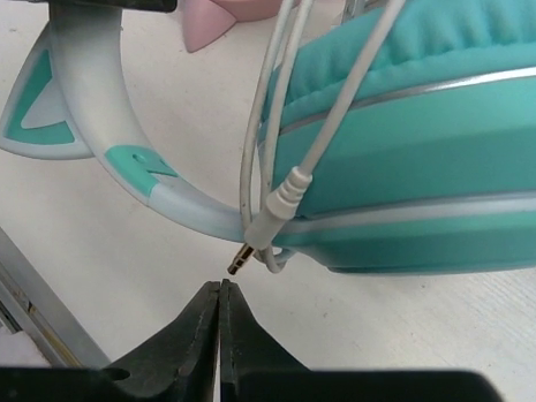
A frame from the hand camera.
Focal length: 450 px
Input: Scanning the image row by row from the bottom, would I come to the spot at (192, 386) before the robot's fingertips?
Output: Yes.
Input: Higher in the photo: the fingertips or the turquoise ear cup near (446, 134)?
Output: In the photo, the turquoise ear cup near (446, 134) appears higher than the fingertips.
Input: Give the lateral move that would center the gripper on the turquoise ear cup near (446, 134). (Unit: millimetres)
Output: Estimate: 44 mm to the right.
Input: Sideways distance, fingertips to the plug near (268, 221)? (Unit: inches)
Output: Approximately 0.5 in to the right.
